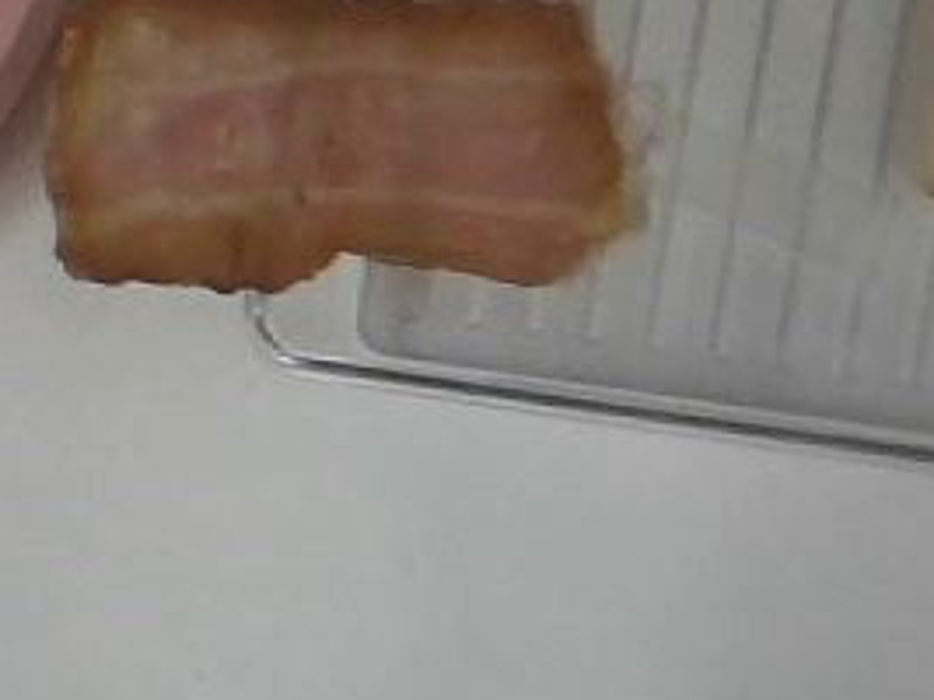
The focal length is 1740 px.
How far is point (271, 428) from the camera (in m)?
0.334
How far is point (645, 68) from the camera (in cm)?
31.2
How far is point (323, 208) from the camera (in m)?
0.277
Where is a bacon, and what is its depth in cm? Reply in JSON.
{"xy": [243, 141], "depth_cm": 26.3}
